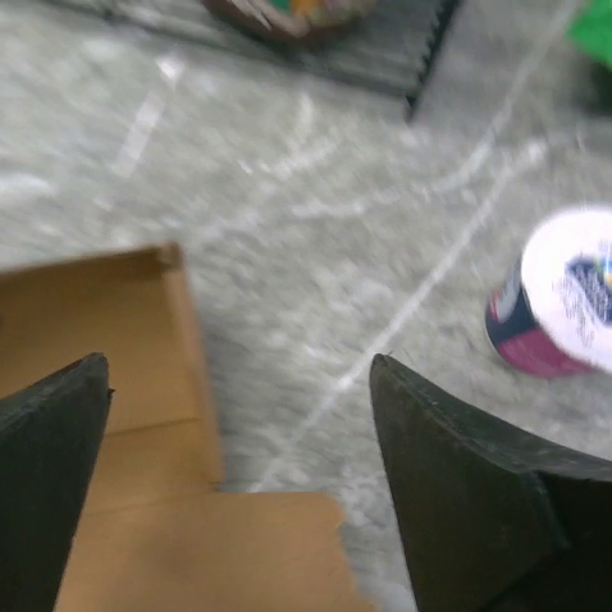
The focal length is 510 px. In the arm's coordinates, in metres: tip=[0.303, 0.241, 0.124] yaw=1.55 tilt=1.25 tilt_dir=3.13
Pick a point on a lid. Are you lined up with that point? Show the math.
Lid: at (588, 261)
Going straight down, the gripper lands at: (251, 421)
Error right in the picture ≈ 0.145 m
Error up in the picture ≈ 0.057 m
Picture right, in the arm's axes = (cos(yaw), sin(yaw)) = (cos(1.55), sin(1.55)) = (0.021, 1.000)
Picture up, in the arm's axes = (-sin(yaw), cos(yaw)) = (-1.000, 0.021)
Move = error right × picture right + error up × picture up = 0.145 × (0.021, 1.000) + 0.057 × (-1.000, 0.021) = (-0.054, 0.146) m
New position = tip + move = (0.303, 0.241) + (-0.054, 0.146) = (0.249, 0.387) m
Length of the move = √((-0.054)² + 0.146²) = 0.156 m
Lined up (within 0.02 m)? 0.156 ≥ 0.02, so no
